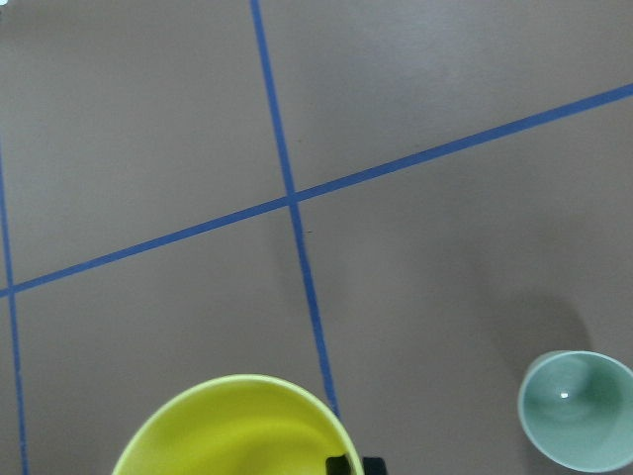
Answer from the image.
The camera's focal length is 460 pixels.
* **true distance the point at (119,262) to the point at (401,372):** 339 millimetres.
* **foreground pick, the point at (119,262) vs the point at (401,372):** The point at (401,372).
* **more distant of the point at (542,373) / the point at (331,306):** The point at (331,306).
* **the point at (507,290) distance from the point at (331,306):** 160 millimetres.
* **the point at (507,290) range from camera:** 395 millimetres.
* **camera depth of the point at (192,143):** 514 millimetres.
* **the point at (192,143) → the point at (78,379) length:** 303 millimetres.
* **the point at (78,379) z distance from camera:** 529 millimetres.
